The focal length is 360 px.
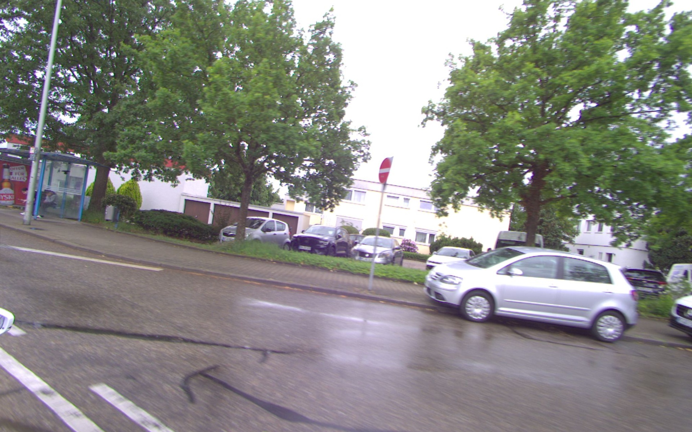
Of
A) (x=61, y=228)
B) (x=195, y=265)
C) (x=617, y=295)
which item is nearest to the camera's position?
(x=617, y=295)

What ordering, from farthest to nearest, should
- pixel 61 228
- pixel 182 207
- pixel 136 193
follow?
pixel 182 207, pixel 136 193, pixel 61 228

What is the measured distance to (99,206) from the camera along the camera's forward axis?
17193mm

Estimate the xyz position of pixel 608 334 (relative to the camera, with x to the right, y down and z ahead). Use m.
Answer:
(5.10, 2.04, 6.94)

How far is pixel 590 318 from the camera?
6.94m

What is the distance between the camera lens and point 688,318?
771 centimetres

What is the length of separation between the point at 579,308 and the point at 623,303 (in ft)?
2.81

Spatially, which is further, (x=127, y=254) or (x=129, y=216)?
(x=129, y=216)

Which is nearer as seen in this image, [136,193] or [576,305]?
[576,305]

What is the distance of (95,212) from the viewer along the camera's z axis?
16952 millimetres

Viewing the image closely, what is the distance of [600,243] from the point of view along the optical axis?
36349 mm

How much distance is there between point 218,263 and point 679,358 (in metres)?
9.72

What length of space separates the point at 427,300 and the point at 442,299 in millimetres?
819

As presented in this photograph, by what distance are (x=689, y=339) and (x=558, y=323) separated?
12.7ft

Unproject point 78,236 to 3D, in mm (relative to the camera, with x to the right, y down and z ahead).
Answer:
(-7791, 296, 10275)

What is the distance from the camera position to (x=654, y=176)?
32.9 ft

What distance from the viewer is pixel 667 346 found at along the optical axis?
7532 mm

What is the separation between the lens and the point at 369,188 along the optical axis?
106ft

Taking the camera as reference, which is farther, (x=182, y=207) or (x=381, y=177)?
(x=182, y=207)

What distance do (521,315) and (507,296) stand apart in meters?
0.46

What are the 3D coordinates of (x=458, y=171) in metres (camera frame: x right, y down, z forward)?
(3.33, -1.59, 10.71)

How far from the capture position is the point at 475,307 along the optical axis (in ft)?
22.8

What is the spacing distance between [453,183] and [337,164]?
435 centimetres
